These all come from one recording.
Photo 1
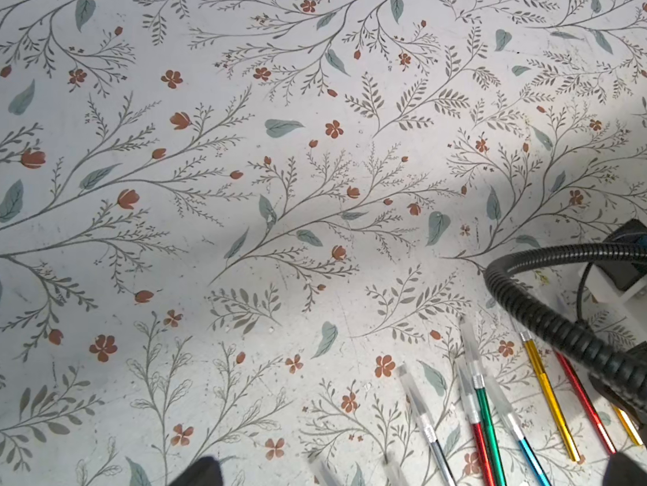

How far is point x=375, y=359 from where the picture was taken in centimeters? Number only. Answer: 30
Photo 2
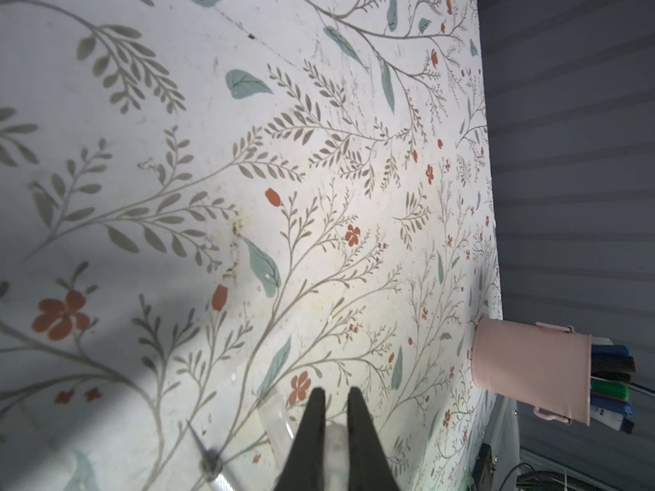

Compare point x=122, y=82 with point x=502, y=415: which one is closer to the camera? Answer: point x=122, y=82
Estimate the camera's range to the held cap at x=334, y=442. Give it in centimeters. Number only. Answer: 8
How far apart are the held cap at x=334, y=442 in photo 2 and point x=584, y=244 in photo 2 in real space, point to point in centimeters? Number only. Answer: 52
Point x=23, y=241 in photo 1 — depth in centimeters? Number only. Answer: 33
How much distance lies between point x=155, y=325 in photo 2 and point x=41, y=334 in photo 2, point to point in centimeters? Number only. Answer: 3
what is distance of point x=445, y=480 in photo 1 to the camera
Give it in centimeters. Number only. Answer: 27
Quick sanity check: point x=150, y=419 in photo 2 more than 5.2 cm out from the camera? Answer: Yep
